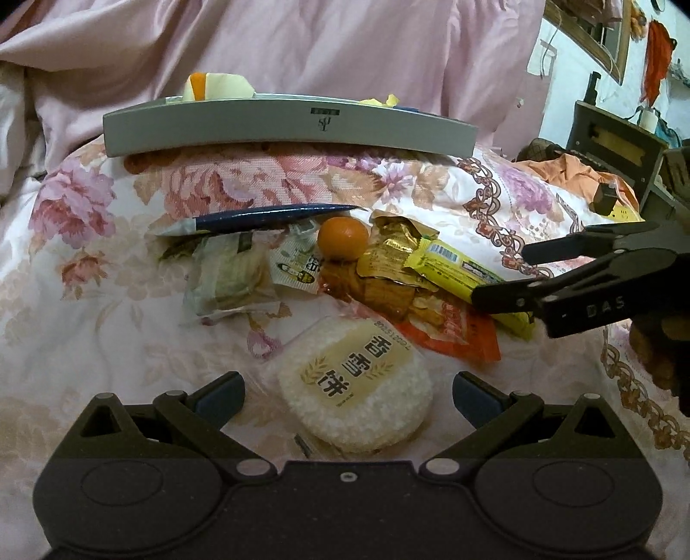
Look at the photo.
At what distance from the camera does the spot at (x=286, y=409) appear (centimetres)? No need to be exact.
The depth is 15 centimetres.
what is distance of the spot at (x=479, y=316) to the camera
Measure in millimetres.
About 218 millimetres.
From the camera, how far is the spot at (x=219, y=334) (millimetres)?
Close to 172 millimetres.
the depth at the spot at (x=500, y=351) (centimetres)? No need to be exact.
About 20 centimetres from the camera.
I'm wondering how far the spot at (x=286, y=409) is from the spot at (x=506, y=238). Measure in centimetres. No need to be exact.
About 29 centimetres.
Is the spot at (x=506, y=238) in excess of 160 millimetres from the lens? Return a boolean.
true
